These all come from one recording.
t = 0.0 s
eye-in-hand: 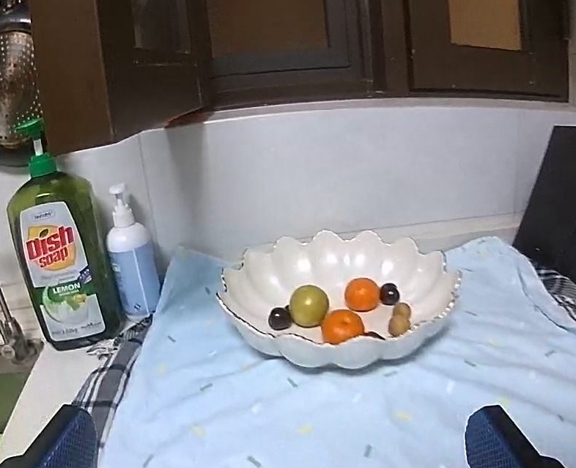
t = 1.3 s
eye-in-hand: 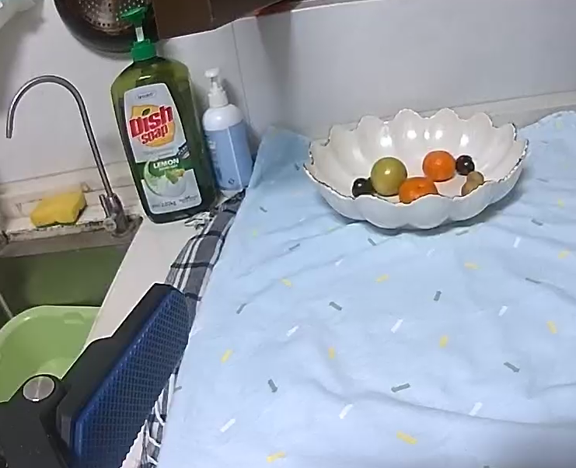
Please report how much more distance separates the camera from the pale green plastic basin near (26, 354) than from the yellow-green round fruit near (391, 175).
144 millimetres

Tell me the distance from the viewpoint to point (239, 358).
422 millimetres

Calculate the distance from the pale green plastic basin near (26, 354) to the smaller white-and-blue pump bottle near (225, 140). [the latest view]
521 millimetres

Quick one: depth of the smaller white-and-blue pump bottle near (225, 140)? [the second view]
663 millimetres

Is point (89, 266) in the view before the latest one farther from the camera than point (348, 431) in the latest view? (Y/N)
Y

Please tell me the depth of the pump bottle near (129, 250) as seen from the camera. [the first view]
551 millimetres

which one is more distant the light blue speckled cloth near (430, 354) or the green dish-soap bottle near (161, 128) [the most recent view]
The green dish-soap bottle

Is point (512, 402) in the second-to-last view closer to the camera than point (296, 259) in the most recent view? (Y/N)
Y

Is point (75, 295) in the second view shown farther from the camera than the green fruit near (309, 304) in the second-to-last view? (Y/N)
Y

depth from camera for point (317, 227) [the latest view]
589 millimetres

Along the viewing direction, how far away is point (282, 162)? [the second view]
721 millimetres

